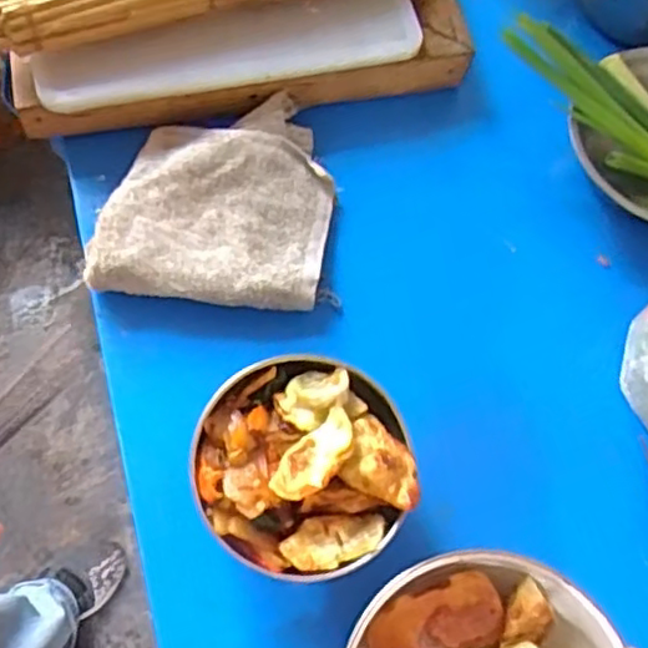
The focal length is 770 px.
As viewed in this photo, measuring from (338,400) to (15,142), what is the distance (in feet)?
3.662

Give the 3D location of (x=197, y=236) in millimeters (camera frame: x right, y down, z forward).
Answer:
(-96, -67, 581)

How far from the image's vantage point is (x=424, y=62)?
64.3 centimetres

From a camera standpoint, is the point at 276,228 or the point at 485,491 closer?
the point at 276,228

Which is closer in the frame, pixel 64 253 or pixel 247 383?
pixel 247 383

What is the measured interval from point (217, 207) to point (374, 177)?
14.2 centimetres

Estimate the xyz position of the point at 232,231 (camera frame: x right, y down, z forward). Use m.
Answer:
(-0.071, -0.071, 0.587)

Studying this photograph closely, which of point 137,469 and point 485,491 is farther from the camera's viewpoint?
point 485,491

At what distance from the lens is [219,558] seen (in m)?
0.573

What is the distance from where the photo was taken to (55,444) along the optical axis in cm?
125.9

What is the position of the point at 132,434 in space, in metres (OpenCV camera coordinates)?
(-0.148, 0.085, 0.590)

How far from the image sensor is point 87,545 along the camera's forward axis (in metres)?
1.196

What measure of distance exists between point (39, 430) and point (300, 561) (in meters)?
0.906

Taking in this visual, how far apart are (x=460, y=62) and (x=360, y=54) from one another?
0.295 feet

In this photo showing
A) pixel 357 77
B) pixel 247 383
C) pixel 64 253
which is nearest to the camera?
pixel 247 383

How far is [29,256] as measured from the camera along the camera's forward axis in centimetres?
135.4

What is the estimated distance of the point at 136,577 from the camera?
1197mm

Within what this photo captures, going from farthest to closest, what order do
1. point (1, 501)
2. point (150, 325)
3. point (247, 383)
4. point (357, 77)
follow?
1. point (1, 501)
2. point (357, 77)
3. point (150, 325)
4. point (247, 383)

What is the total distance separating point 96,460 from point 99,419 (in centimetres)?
6.8

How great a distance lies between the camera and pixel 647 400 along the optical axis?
580 millimetres

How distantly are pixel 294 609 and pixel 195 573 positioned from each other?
0.258 ft

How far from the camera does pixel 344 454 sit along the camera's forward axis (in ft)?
1.551

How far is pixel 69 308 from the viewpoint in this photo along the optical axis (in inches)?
52.87
